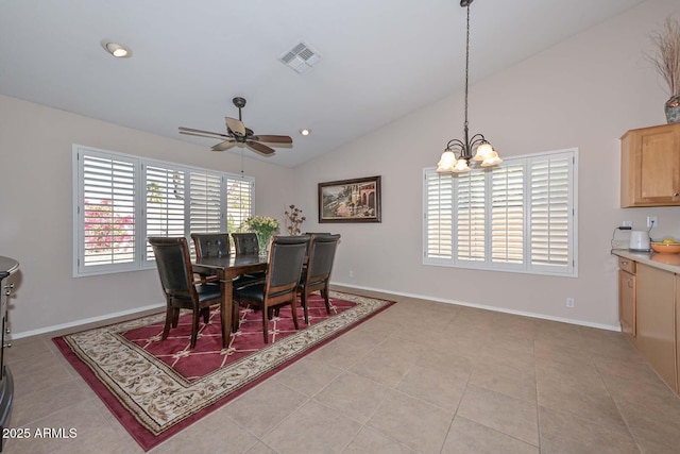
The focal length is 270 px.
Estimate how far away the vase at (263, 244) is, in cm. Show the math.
Opposite edges: (264, 233), (264, 255)
Real size ≈ 29.1 cm
Size in pixels = 255 - 233 = 22 px
Depth = focal length × real size / size in pixels = 270 × 29.1 / 22 = 357.1 cm
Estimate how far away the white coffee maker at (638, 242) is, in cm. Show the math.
Opposite edges: (639, 230), (639, 251)
Real size ≈ 23.3 cm
Size in pixels = 251 - 230 = 21 px
Depth = focal length × real size / size in pixels = 270 × 23.3 / 21 = 299.6 cm
